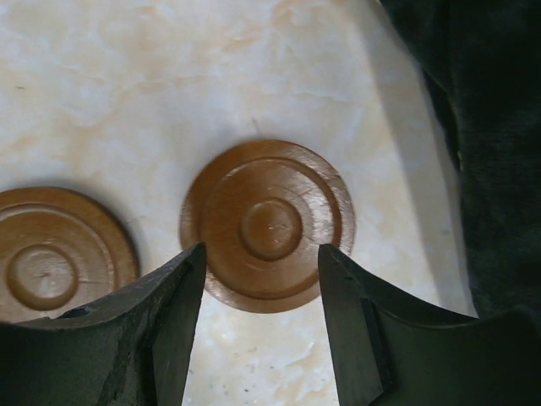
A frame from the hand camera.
<question>I need the actual distance from the end coaster near column 270, row 227 to the surface at column 514, row 63, not the on-screen one. [centimetres]</question>
<answer>approximately 14.4 cm</answer>
<question>Please give distance of the surface at column 371, row 250 from the surface at column 134, row 53. [centimetres]</question>
<answer>approximately 19.4 cm</answer>
<question>Is the surface at column 528, row 103 at less than 20 cm from the camera? Write 1 for yes and 0 for no.</question>
<answer>1</answer>
